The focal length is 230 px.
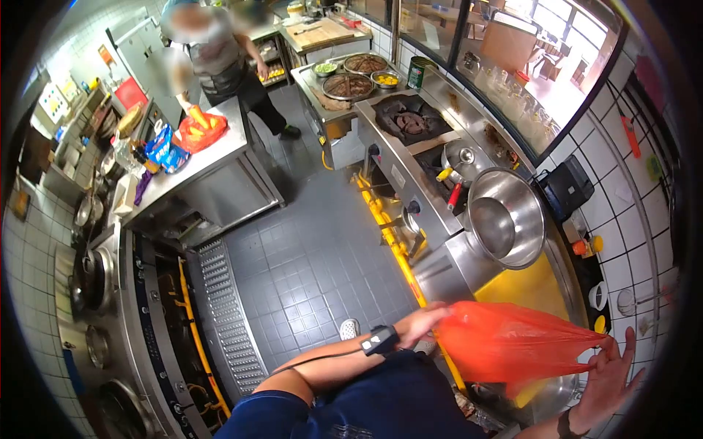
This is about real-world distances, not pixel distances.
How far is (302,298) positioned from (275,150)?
50.34 inches

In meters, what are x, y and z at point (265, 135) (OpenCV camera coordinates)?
(-0.780, -0.784, 2.019)

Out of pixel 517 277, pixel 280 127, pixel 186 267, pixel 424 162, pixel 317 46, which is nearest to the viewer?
pixel 517 277

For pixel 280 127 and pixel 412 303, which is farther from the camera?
pixel 280 127

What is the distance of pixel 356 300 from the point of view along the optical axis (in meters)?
1.349

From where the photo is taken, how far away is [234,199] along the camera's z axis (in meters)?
1.936

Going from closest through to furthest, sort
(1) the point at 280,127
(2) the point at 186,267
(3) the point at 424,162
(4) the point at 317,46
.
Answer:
(3) the point at 424,162, (4) the point at 317,46, (2) the point at 186,267, (1) the point at 280,127

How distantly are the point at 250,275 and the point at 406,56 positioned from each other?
181.9 cm

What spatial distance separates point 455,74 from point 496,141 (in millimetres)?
443

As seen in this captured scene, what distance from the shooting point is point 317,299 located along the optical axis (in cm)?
137.1

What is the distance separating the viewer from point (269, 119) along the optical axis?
1579mm

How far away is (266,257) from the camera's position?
149.4 centimetres

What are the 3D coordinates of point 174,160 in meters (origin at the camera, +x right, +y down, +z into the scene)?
(-0.882, -0.285, 0.887)

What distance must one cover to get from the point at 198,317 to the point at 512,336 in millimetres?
1832

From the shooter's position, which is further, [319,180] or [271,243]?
[319,180]

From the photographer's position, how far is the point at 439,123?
918 mm

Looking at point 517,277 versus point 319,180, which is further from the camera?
point 319,180

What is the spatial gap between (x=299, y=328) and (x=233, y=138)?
1.178 meters

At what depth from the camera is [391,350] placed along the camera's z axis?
37.6cm

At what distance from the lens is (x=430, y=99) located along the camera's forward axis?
971mm

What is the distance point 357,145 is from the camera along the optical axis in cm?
124.0

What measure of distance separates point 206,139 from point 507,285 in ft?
4.829

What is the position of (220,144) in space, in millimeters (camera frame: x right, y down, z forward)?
(-624, -354, 958)
